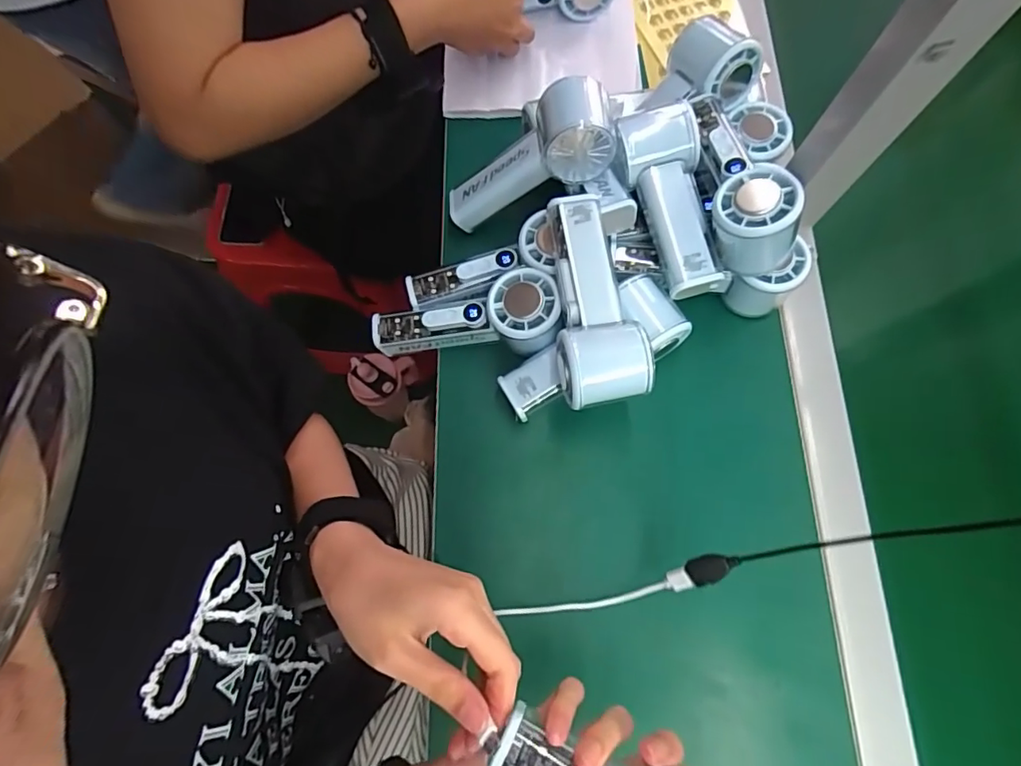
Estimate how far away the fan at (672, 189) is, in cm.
42.2
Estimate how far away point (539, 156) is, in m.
0.407
